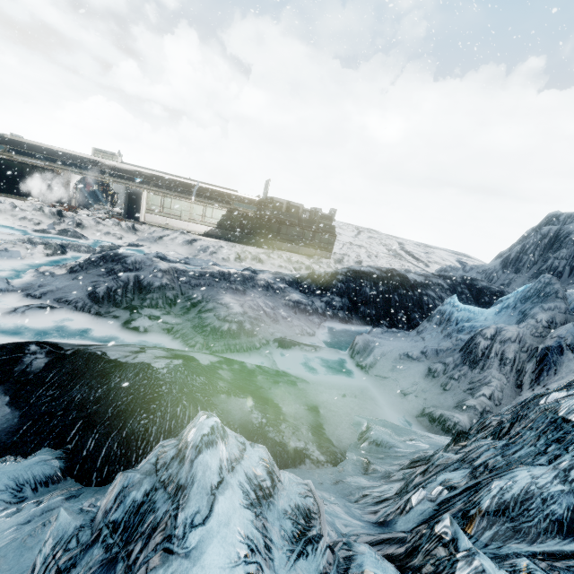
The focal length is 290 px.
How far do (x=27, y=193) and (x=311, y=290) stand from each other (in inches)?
968

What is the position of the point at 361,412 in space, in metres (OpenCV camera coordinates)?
(2.04, 3.42, 7.84)

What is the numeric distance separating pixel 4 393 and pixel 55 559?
526cm

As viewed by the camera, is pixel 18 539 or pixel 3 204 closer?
pixel 18 539

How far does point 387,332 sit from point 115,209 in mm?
30584

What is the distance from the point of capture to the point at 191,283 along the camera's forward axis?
1204cm

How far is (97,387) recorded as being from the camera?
209 inches

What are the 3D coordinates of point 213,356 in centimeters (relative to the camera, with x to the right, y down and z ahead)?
(-197, 185, 762)

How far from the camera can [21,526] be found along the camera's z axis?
324 cm

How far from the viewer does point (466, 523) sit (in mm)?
2320

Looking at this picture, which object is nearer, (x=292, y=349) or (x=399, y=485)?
(x=399, y=485)

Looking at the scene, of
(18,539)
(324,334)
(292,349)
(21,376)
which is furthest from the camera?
(324,334)

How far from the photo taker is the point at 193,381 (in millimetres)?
5816

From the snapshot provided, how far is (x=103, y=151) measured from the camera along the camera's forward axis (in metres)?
28.3

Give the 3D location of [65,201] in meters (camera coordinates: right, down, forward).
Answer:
(-18.33, -7.07, 23.70)

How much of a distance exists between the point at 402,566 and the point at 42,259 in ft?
57.3

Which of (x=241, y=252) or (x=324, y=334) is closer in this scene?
(x=324, y=334)

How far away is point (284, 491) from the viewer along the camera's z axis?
183 cm

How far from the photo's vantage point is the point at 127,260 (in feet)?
39.3

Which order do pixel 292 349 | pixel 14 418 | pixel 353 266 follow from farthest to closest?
pixel 353 266
pixel 292 349
pixel 14 418

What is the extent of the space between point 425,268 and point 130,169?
125 ft

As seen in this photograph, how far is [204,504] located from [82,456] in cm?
439

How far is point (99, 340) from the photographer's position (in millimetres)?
8695
